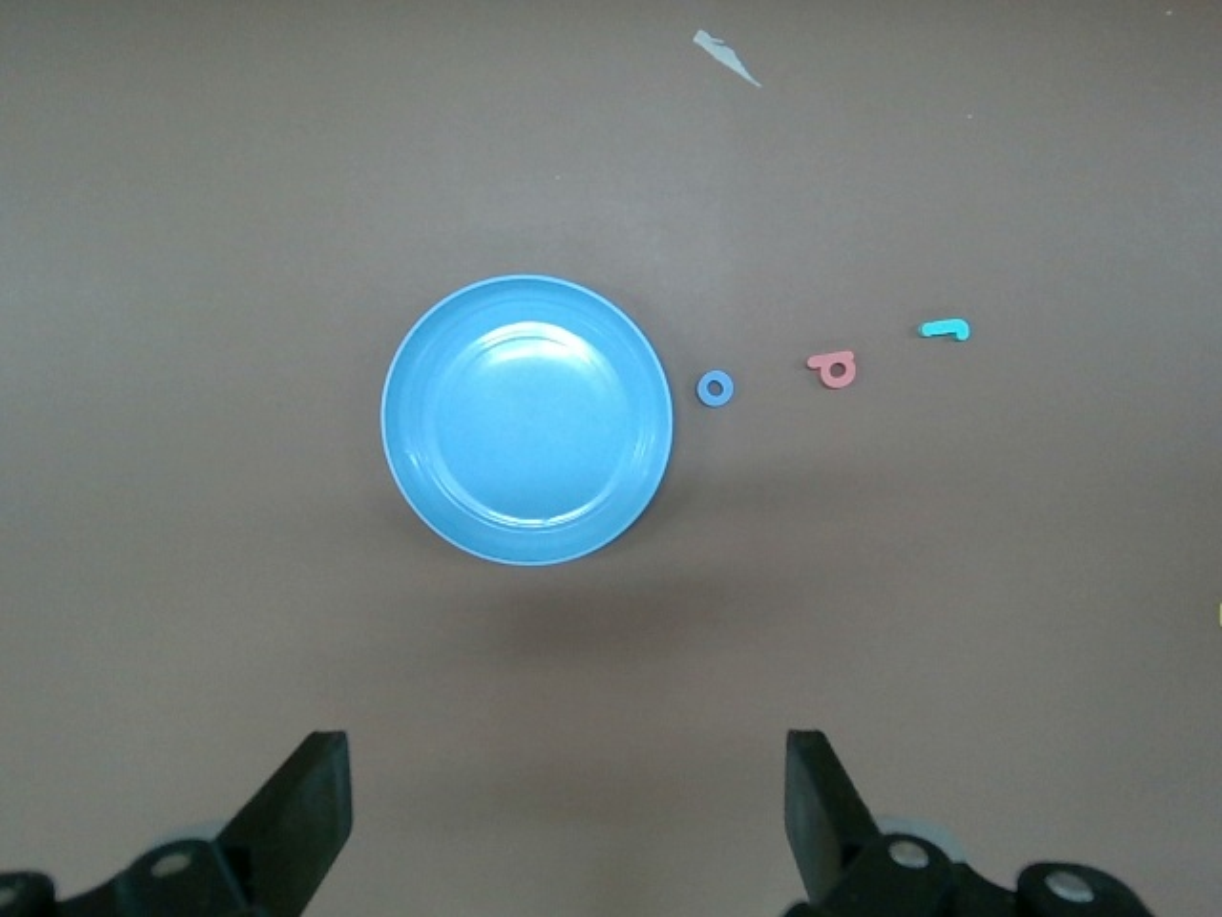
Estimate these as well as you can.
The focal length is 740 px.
Question: How wide must the gripper open to fit around the blue plate at (527,447) in centimetres? Leave out the unit.
Answer: 19.9

Question: How much distance separates the camera from the blue plate at (527,447) in centimetres? Leave out the unit.
Answer: 52.3

